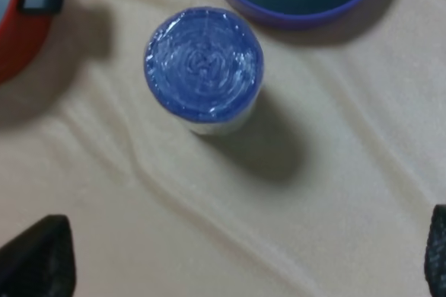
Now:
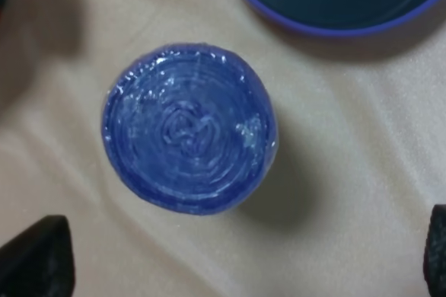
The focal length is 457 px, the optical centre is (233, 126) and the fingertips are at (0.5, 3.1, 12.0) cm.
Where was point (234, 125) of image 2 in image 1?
[234, 57]
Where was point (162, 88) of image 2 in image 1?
[184, 36]
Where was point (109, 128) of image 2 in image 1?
[149, 65]
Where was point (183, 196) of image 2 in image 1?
[203, 109]
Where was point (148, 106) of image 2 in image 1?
[175, 48]
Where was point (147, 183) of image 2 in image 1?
[177, 102]
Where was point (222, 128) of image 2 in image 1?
[226, 60]
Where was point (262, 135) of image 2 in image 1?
[254, 61]
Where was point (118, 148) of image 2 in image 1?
[156, 79]
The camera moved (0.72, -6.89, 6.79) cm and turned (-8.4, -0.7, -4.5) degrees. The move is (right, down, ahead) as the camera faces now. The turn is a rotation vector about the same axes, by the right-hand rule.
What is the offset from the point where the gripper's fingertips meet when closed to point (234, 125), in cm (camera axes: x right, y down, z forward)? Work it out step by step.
Match in image 1: (234, 57)
Lens distortion: small
Corrected for the turn = (234, 57) rotated by (8.4, 0.7, 4.5) degrees = (248, -13)
Shift in y = -13 − 125 = -138 px
Pixels from centre = -13 − 126 = -139 px
Depth = (focal length × move down − pixels from centre × move ahead) ÷ shift = (457 × (-6.89) − (-139) × 6.79) ÷ (-138) = (-3148.73 − (-943.81)) ÷ (-138) = -2204.92 ÷ (-138) = 16.0 cm
Right of the camera = (x − centre x) × depth ÷ focal length = (234 − 233) × 16.0 ÷ 457 = 0.0 cm
Down from the camera = (y − centre y) × depth ÷ focal length = (125 − 126) × 16.0 ÷ 457 = 0.0 cm
From the fingertips = (right, down, depth) − fingertips = (0.0, 0.0, 16.0) − (0.5, 3.1, 12.0) = (-0.5, -3.1, 4.0) cm
Would the fingertips close on that exact spot? no
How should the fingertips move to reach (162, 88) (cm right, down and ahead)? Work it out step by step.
Match in image 1: (184, 36)
Lens distortion: small
Corrected for the turn = (184, 36) rotated by (8.4, 0.7, 4.5) degrees = (198, -40)
Shift in y = -40 − 88 = -128 px
Pixels from centre = -40 − 126 = -166 px
Depth = (focal length × move down − pixels from centre × move ahead) ÷ shift = (457 × (-6.89) − (-166) × 6.79) ÷ (-128) = (-3148.73 − (-1127.14)) ÷ (-128) = -2021.59 ÷ (-128) = 15.8 cm
Right of the camera = (x − centre x) × depth ÷ focal length = (162 − 233) × 15.8 ÷ 457 = -2.5 cm
Down from the camera = (y − centre y) × depth ÷ focal length = (88 − 126) × 15.8 ÷ 457 = -1.3 cm
From the fingertips = (right, down, depth) − fingertips = (-2.5, -1.3, 15.8) − (0.5, 3.1, 12.0) = (-3.0, -4.4, 3.8) cm
Would the fingertips close on that exact spot? no
